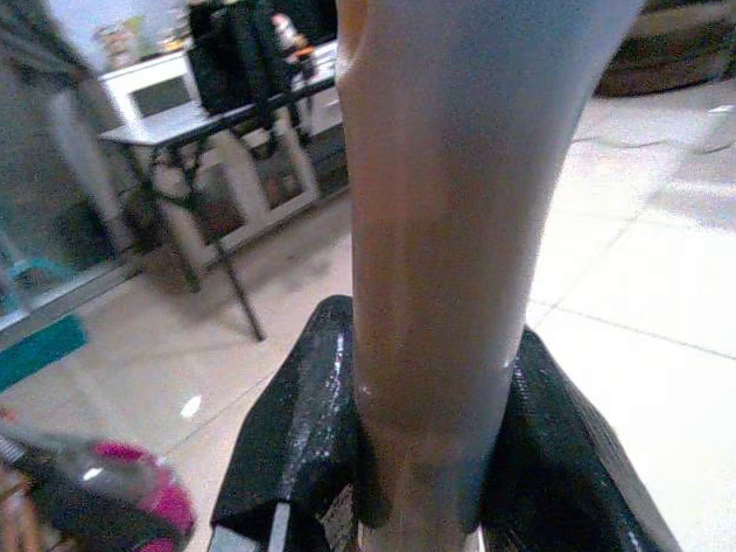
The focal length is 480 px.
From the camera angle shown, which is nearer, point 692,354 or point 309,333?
point 309,333

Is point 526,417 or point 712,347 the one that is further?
point 712,347

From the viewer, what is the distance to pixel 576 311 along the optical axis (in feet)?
3.853

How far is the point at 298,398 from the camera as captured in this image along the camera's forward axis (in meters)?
0.061

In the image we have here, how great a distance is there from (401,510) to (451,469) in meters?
0.011

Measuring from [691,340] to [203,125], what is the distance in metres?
1.224

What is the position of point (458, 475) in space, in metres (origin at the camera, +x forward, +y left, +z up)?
(0.061, -0.012, -0.026)

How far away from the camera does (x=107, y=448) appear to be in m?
0.891

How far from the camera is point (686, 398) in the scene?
2.969 ft

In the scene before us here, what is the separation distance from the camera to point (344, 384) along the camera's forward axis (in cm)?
6.2

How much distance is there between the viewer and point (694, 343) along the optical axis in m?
0.997

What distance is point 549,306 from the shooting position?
121.5 cm

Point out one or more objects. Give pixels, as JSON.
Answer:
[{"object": "dark metal-legged table", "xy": [169, 124]}]

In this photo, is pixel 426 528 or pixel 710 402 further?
pixel 710 402

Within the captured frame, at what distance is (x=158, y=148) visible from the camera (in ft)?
3.762

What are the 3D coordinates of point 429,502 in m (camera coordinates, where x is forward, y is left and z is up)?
(0.064, -0.008, -0.030)

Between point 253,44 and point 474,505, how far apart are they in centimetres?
120.6
